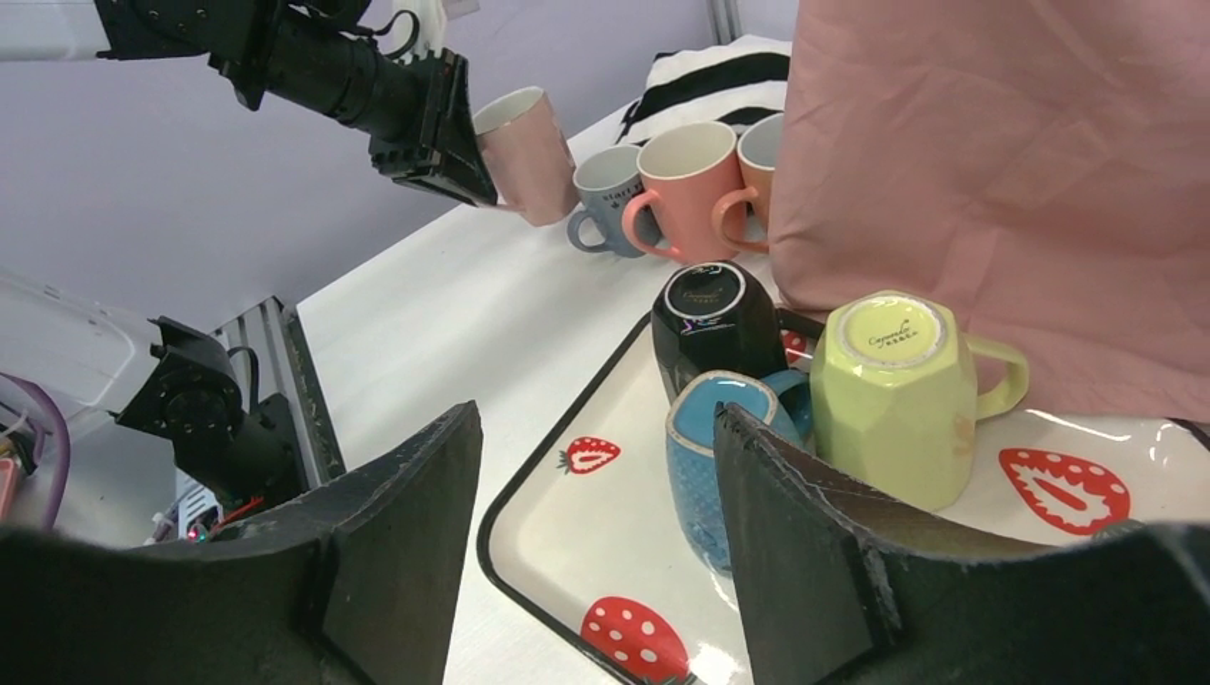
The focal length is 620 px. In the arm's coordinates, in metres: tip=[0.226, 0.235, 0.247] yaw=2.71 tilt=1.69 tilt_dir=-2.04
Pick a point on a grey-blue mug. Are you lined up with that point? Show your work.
Grey-blue mug: at (611, 193)
Going straight down, the gripper lands: below the picture
Error right in the picture ≈ -0.037 m
Error up in the picture ≈ 0.367 m
Picture right, in the arm's axes = (cos(yaw), sin(yaw)) = (cos(2.71), sin(2.71)) = (-0.908, 0.418)
Picture up, in the arm's axes = (-sin(yaw), cos(yaw)) = (-0.418, -0.908)
Move = error right × picture right + error up × picture up = -0.037 × (-0.908, 0.418) + 0.367 × (-0.418, -0.908) = (-0.120, -0.349) m
New position = tip + move = (0.226, 0.235) + (-0.120, -0.349) = (0.106, -0.114) m
Length of the move = √((-0.120)² + (-0.349)²) = 0.369 m
Lined up (within 0.02 m)? 0.369 ≥ 0.02, so no
